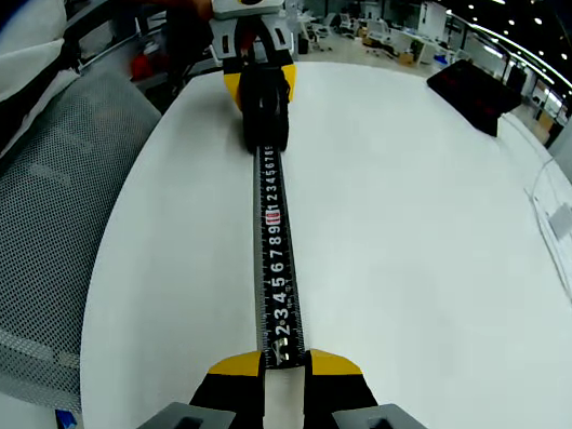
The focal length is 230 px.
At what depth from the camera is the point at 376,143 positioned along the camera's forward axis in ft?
0.793

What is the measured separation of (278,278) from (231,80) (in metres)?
0.218

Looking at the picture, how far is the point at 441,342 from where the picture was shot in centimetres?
11.4

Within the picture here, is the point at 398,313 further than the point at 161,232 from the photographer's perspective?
No

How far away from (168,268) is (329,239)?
0.405ft

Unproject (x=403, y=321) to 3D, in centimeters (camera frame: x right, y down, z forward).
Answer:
(8.0, 7.0, 12.7)

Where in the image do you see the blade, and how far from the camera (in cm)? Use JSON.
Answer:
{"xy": [275, 254], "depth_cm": 14.7}

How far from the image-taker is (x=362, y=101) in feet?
1.032

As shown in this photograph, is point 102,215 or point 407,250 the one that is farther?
point 102,215

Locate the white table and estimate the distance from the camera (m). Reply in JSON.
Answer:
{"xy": [423, 233], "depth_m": 0.168}

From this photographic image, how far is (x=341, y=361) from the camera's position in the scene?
3.23 inches

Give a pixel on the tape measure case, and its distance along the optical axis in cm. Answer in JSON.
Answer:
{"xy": [266, 115], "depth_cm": 19.6}

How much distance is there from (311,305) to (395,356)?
0.066 meters

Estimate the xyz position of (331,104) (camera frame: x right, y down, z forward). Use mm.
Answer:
(65, -161, 300)

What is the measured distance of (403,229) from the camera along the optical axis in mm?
170

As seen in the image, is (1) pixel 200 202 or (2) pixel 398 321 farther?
(1) pixel 200 202

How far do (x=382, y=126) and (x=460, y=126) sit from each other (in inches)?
7.54

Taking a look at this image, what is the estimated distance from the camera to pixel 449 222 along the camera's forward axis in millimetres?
175

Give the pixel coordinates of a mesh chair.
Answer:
[32,245]

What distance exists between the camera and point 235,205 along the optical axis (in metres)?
0.187

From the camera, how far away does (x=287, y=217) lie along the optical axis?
0.165m
